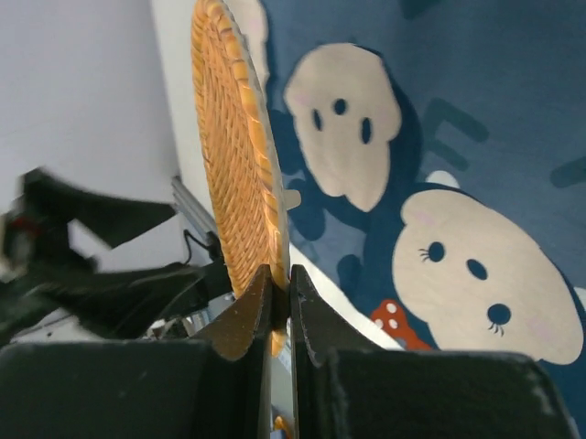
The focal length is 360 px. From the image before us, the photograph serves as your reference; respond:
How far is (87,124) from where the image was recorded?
66.9 cm

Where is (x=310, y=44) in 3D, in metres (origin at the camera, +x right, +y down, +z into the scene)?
(0.015, -0.145, 0.290)

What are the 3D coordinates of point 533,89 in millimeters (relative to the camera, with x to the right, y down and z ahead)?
(117, -65, 172)

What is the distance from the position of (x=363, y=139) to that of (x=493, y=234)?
0.12 metres

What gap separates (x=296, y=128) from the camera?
34.8cm

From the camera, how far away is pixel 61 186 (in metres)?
0.30

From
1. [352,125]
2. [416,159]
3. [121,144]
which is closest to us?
[416,159]

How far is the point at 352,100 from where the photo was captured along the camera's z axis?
0.894 feet

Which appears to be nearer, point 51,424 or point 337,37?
point 51,424

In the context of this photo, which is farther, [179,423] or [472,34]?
[472,34]

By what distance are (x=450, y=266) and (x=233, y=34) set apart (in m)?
0.21

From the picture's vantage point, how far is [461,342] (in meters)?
0.27

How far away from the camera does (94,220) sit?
331mm

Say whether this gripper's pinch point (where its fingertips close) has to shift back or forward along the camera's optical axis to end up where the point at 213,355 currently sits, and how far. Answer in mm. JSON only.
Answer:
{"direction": "back", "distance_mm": 116}

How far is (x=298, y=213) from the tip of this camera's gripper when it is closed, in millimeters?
260

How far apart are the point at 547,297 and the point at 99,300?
292 mm

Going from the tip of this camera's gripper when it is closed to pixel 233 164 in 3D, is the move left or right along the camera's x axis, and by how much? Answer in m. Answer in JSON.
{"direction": "left", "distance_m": 0.028}

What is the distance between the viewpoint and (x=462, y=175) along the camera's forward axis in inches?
8.64

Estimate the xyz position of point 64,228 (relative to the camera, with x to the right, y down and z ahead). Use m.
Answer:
(-0.194, 0.005, 0.302)

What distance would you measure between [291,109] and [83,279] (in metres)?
0.23

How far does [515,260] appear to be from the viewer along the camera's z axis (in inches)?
8.28

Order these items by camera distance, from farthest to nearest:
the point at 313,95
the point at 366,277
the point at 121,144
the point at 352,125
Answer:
the point at 121,144 → the point at 366,277 → the point at 313,95 → the point at 352,125

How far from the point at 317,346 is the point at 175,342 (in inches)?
1.64

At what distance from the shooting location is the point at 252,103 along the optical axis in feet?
0.38

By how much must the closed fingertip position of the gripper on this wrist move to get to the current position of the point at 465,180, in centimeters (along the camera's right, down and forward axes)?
(11.0, -4.6, 7.0)

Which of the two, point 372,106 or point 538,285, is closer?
point 538,285

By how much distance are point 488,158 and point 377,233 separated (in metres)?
0.12
